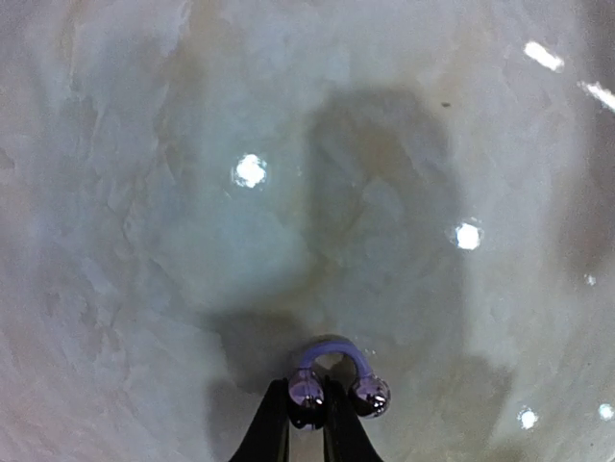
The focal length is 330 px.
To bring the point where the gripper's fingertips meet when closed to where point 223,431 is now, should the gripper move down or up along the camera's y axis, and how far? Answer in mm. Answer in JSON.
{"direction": "down", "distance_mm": 20}

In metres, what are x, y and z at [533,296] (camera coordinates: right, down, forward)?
(0.075, 0.023, 0.088)

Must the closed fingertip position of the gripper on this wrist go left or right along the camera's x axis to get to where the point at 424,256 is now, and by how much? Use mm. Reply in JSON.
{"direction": "right", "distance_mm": 33}

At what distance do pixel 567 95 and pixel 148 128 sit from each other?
131 mm

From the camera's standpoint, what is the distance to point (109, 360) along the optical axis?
0.312ft

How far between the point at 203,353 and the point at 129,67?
9.0cm

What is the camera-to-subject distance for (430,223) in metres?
0.085

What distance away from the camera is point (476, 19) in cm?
7.5

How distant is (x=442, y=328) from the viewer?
0.295ft

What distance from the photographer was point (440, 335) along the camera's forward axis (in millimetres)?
90

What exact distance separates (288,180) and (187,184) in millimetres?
28

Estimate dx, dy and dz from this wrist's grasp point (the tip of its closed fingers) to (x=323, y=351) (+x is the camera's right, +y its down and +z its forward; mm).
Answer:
(5, -16, -2)

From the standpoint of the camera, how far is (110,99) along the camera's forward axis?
0.266ft

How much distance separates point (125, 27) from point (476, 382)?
0.162 m

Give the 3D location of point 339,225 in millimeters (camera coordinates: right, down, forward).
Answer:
(9, 0, 86)

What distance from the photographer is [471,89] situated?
79mm

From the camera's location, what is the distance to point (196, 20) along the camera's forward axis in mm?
77

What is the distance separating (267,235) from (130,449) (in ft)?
0.372

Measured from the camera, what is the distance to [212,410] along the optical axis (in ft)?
0.317

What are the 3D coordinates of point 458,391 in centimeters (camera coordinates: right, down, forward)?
(5.3, 5.6, 9.4)

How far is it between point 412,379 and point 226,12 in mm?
124

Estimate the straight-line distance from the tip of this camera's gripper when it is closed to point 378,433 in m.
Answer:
0.032
